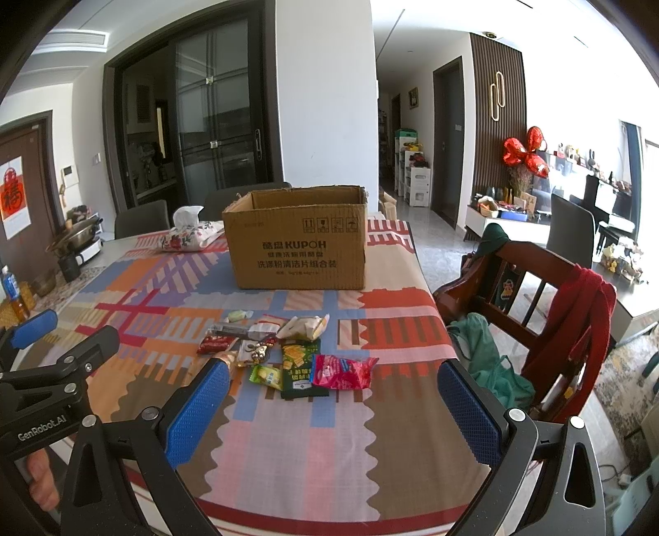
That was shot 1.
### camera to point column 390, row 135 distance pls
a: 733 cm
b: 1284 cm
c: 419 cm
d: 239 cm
c

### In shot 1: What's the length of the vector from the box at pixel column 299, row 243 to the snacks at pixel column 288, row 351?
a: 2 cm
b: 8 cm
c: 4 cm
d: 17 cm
d

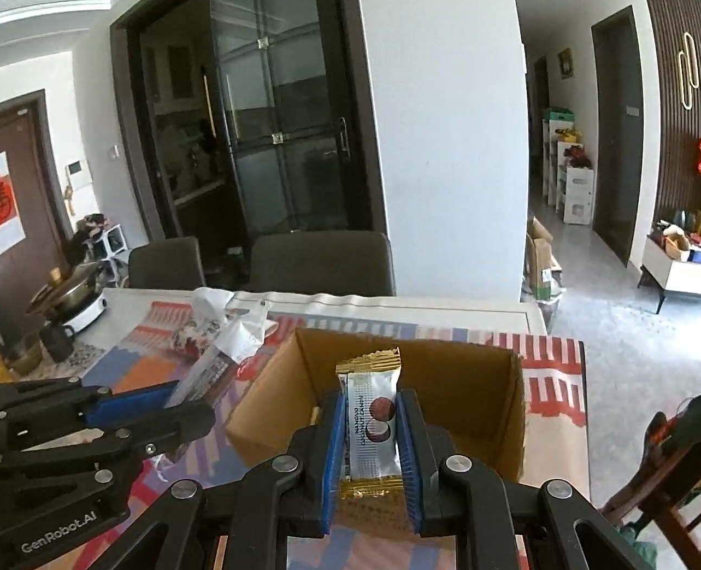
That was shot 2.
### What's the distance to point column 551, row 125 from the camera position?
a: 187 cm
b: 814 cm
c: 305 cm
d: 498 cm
c

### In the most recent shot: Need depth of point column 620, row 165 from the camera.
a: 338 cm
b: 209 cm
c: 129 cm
b

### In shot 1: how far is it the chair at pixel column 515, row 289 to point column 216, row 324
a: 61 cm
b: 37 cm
a

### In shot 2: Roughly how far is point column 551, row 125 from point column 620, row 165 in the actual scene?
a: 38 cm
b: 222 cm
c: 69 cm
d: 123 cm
d

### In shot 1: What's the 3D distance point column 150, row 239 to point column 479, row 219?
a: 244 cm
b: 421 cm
a

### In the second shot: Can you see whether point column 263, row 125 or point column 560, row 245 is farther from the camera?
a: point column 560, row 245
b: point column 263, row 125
a

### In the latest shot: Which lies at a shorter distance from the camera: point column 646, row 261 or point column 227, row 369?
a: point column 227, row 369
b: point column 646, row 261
a

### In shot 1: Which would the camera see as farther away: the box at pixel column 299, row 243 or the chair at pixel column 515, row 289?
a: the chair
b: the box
a

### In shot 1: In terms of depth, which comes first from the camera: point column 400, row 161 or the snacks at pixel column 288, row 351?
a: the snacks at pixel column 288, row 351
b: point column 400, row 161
a

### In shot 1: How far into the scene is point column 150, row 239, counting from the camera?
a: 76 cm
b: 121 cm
a

